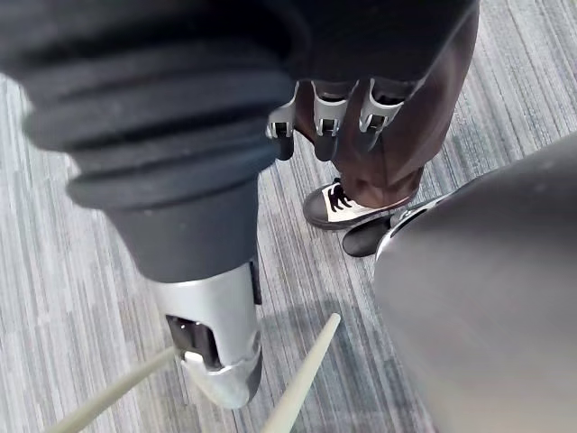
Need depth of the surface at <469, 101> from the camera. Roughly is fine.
approximately 51 centimeters
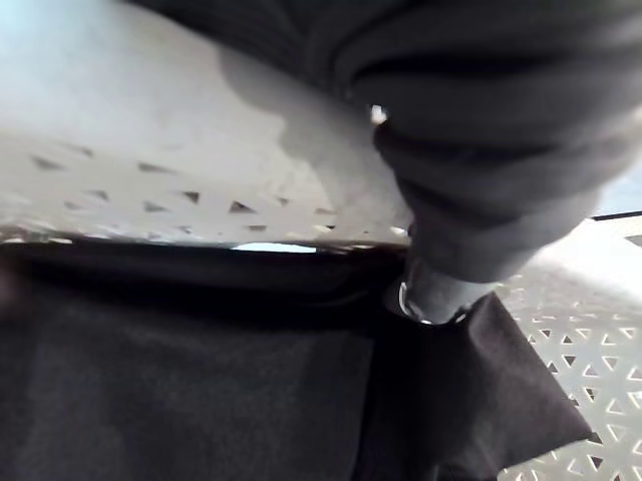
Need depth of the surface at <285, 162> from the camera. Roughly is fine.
approximately 7 centimeters
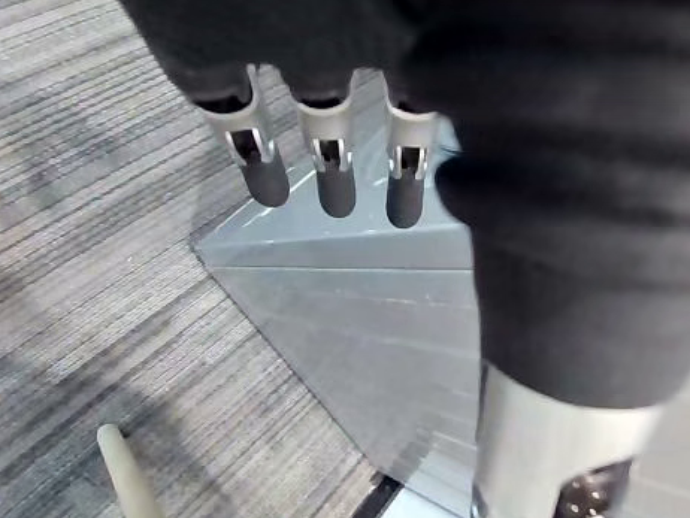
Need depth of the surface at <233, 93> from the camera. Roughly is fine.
approximately 12 centimeters
